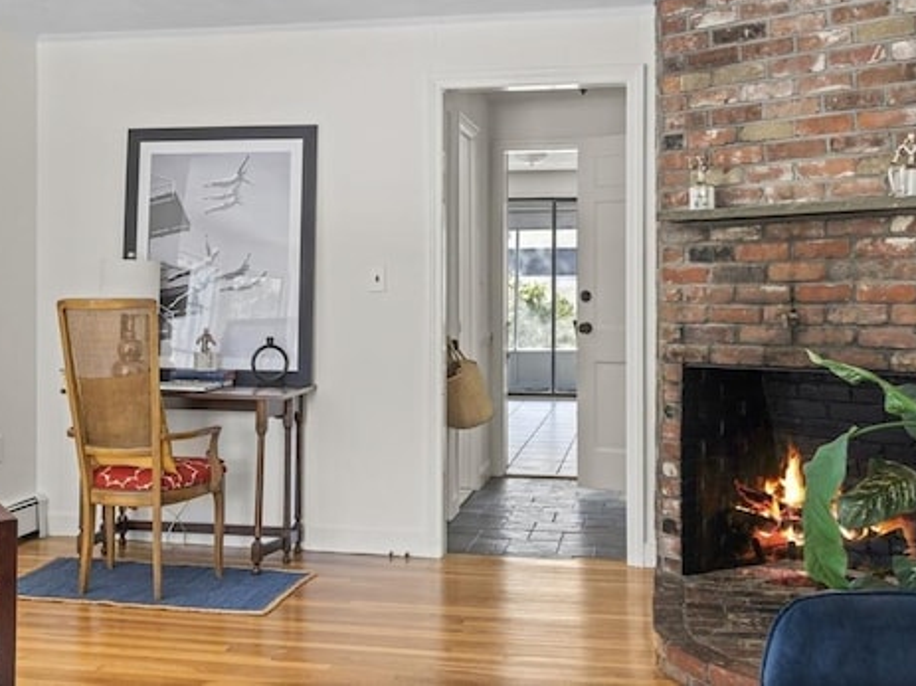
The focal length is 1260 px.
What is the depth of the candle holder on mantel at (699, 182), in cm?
445.7
